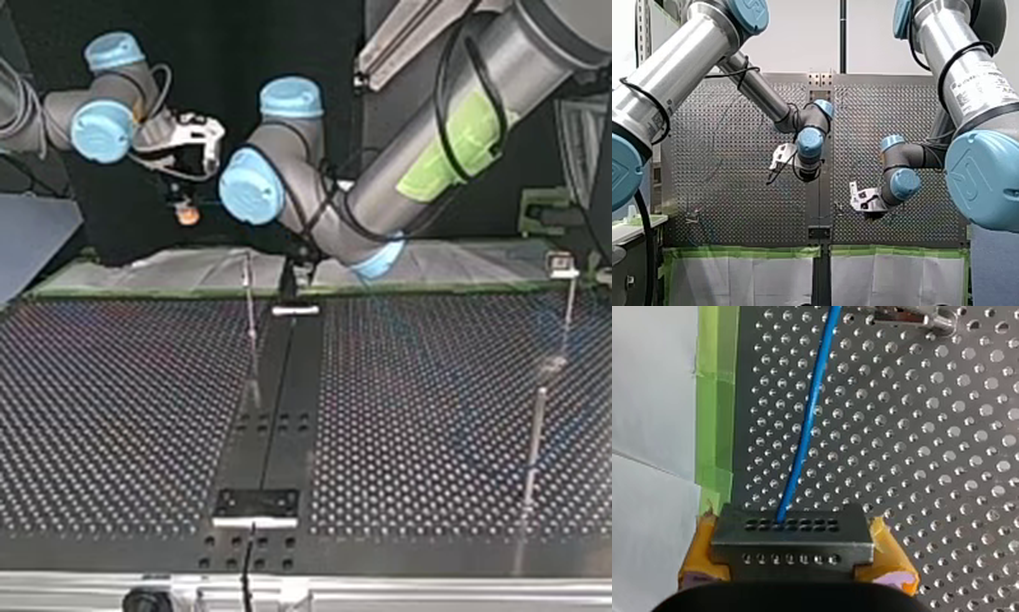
shallower of pixel column 674, row 519 and the table at pixel column 1006, row 449 = the table at pixel column 1006, row 449
the table at pixel column 1006, row 449 ↔ pixel column 716, row 366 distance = 28.1 centimeters
distance pixel column 851, row 379 to pixel column 917, row 327 = 6.8 centimeters
pixel column 707, row 442 depth estimate = 48.4 centimeters
pixel column 917, row 327 range from camera = 36.9 centimeters
estimated depth of pixel column 622, row 582 = 61.7 centimeters
pixel column 671, row 466 distance to camera = 51.6 centimeters
